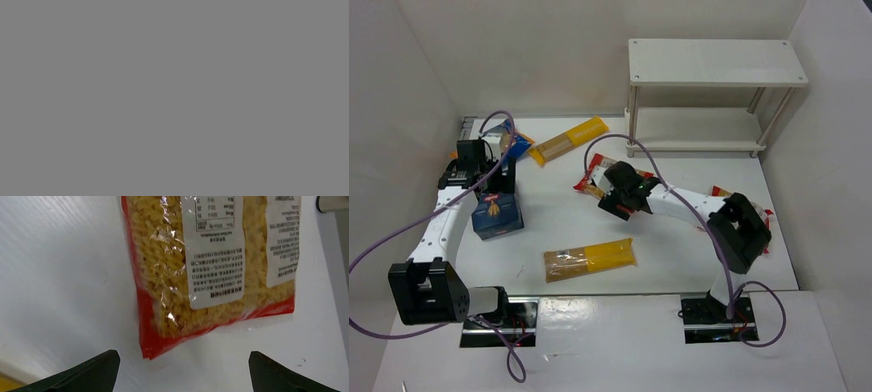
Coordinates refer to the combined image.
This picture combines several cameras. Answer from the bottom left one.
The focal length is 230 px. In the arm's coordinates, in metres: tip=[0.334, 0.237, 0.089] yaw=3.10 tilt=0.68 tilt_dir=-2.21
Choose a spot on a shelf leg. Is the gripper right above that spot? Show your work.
Shelf leg: pixel (344, 196)
Spot straight below the gripper: (168, 339)
Error right in the image: about 0.190 m
Error up in the image: about 0.116 m
Image right, in the arm's axes = (cos(yaw), sin(yaw)) = (cos(3.10), sin(3.10)) = (-0.999, 0.042)
Image up, in the arm's axes = (-sin(yaw), cos(yaw)) = (-0.042, -0.999)
Move = error right * image right + error up * image up = 0.190 * (-0.999, 0.042) + 0.116 * (-0.042, -0.999) = (-0.195, -0.108) m
New position = tip + move = (0.334, 0.237) + (-0.195, -0.108) = (0.139, 0.129) m
Distance to move = sqrt((-0.195)^2 + (-0.108)^2) = 0.223 m
Lined up (within 0.02 m)? 0.223 >= 0.02, so no
